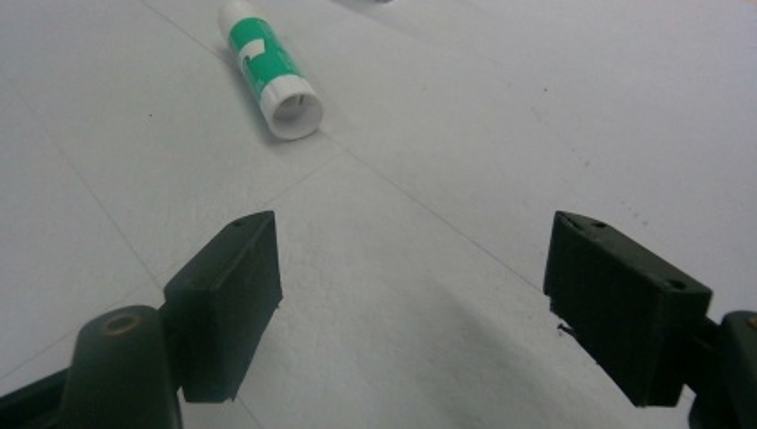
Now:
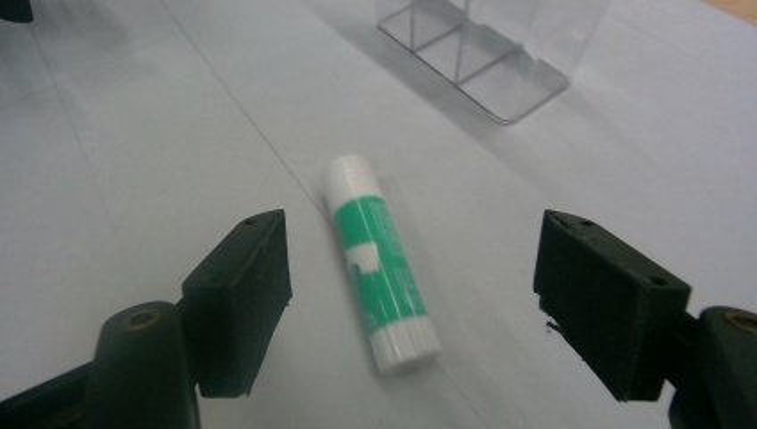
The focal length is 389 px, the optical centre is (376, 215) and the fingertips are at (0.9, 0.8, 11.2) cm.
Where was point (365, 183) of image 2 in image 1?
[253, 9]
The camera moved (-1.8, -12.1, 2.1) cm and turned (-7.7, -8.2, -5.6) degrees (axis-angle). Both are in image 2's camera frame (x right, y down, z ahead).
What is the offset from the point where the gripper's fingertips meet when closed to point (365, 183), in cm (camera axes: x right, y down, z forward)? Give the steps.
In image 1: (253, 9)
Lens distortion: small
With the camera's turn undone = (253, 9) rotated by (7.7, 8.2, 5.6) degrees = (328, -65)
Parallax in y = -65 - 183 = -248 px
Pixels from centre = -65 - 215 = -280 px
Depth = (focal length * move down - pixels from centre * move ahead) / parallax = (389 * (-12.1) - (-280) * 2.1) / (-248) = (-4706.9 - (-588)) / (-248) = -4118.9 / (-248) = 16.6 cm
Right of the camera = (x - centre x) * depth / focal length = (365 - 376) * 16.6 / 389 = -0.5 cm
Down from the camera = (y - centre y) * depth / focal length = (183 - 215) * 16.6 / 389 = -1.4 cm
From the fingertips = (right, down, depth) - fingertips = (-0.5, -1.4, 16.6) - (0.9, 0.8, 11.2) = (-1.4, -2.2, 5.4) cm
Between the fingers? no
